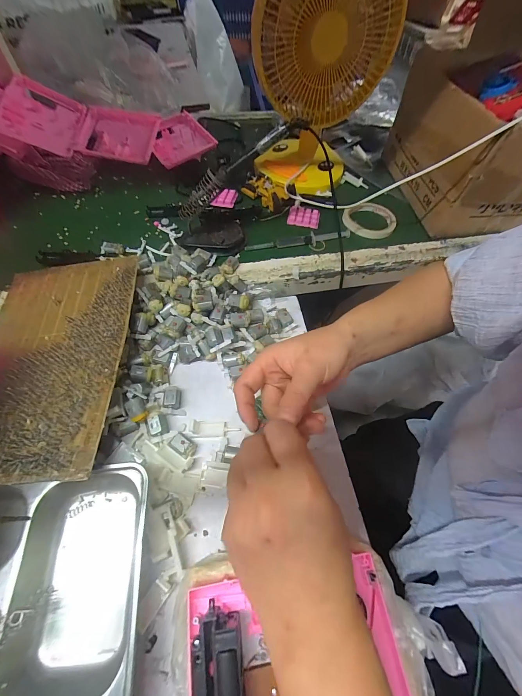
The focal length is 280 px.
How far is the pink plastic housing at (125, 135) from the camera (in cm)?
61.9
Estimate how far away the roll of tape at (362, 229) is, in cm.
55.0
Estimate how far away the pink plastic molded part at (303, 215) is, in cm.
55.0
